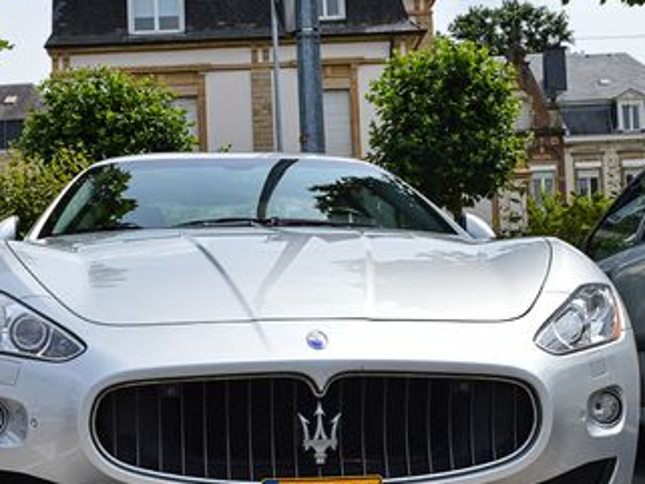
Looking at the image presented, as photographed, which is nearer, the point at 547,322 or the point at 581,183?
the point at 547,322

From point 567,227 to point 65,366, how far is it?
389 inches

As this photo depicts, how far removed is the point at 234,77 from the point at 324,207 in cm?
4021

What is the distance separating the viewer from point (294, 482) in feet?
13.4

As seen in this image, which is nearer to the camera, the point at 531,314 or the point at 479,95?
the point at 531,314

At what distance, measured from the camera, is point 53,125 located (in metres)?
37.7

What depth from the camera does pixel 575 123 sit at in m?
76.4

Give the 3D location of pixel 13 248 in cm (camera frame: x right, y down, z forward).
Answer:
(-107, 2, 506)

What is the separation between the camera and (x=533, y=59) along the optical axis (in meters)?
79.6

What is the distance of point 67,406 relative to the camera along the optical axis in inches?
161

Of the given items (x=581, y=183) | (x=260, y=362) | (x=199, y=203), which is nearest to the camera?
(x=260, y=362)

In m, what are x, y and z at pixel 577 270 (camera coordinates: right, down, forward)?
(0.83, 0.09, 4.86)

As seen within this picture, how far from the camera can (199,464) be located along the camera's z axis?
162 inches

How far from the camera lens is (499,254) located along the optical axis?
16.7ft

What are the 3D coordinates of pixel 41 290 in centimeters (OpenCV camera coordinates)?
(-86, 15, 447)

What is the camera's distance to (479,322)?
4369 mm

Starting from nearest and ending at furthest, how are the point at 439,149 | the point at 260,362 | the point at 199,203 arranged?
the point at 260,362
the point at 199,203
the point at 439,149

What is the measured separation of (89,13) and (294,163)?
1616 inches

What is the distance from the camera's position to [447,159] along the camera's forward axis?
1569 inches

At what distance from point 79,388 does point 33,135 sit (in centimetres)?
3487

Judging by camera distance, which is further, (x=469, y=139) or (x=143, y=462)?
(x=469, y=139)

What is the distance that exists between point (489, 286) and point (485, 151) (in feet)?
118

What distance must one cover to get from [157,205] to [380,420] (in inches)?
69.3
